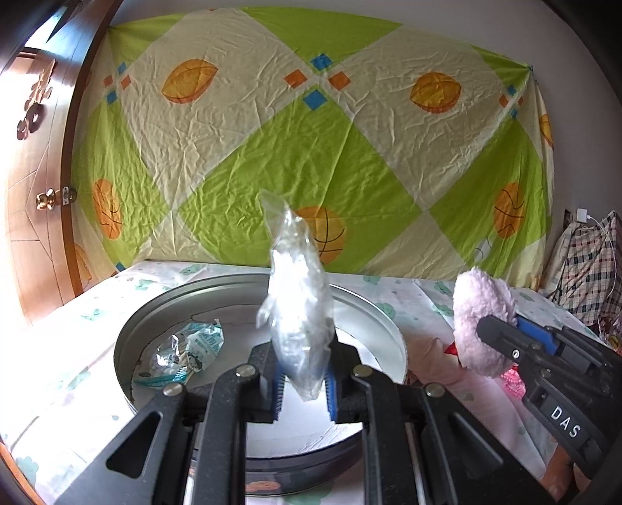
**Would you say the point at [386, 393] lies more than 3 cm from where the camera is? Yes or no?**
yes

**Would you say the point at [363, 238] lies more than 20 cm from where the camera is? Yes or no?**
yes

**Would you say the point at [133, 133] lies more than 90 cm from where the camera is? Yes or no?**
no

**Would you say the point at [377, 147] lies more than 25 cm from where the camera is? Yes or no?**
yes

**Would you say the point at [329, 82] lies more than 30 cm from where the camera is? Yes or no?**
yes

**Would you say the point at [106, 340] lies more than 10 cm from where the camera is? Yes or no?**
yes

